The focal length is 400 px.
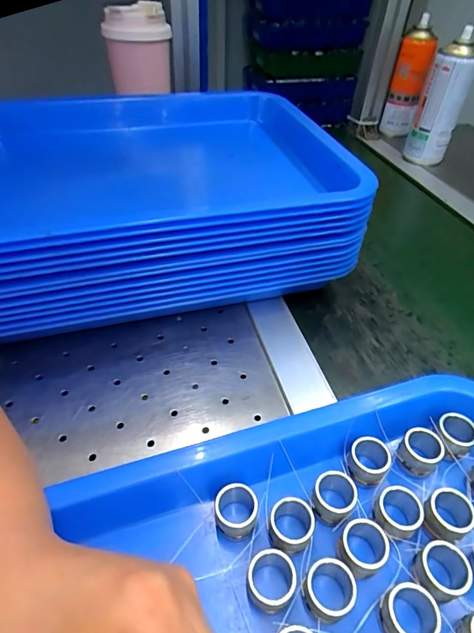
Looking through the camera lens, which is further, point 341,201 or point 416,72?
point 416,72

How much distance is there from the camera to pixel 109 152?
49.9 cm

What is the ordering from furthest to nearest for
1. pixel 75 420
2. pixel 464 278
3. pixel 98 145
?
pixel 98 145 > pixel 464 278 > pixel 75 420

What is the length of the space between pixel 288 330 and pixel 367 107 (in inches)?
20.68

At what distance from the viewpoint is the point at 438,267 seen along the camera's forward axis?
1.448 feet

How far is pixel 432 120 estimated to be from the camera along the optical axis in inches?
22.83

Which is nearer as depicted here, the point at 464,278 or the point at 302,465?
the point at 302,465

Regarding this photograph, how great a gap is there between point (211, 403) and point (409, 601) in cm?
16.8

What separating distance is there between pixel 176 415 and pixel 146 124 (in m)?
0.36

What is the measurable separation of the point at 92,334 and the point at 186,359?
0.09 metres

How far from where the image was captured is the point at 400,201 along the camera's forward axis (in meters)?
0.67

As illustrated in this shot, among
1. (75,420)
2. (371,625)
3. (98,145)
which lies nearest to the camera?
(371,625)

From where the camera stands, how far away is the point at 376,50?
0.63 meters

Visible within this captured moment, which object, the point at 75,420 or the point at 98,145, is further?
the point at 98,145

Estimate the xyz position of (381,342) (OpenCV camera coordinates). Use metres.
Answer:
(0.133, 0.024, 0.361)

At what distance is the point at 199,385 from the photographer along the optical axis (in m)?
0.32

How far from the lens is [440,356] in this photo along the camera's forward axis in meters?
0.35

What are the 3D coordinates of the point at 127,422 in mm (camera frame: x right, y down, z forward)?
(-80, 78, 294)

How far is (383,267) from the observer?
43.9cm

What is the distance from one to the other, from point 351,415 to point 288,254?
14.0 cm

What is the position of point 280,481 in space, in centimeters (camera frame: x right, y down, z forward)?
(2.9, 10.9, 26.4)

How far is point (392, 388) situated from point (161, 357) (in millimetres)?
182

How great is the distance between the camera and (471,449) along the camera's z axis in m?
0.26
